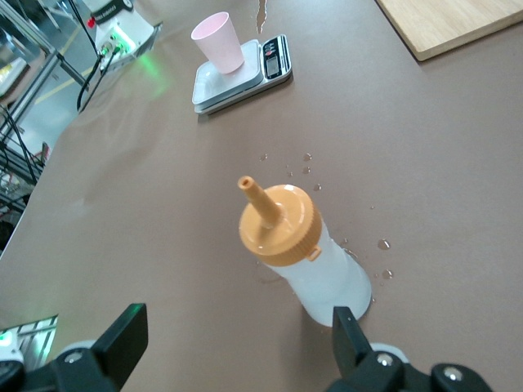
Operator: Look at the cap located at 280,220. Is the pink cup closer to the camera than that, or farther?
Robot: farther
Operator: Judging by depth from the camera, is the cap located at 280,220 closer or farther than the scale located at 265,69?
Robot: closer
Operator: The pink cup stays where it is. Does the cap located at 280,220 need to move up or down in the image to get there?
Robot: up
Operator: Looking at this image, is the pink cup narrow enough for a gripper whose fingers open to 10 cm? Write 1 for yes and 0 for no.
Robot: 1
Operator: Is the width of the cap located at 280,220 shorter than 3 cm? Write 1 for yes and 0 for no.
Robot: 0
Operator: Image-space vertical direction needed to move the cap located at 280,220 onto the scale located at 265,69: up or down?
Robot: up
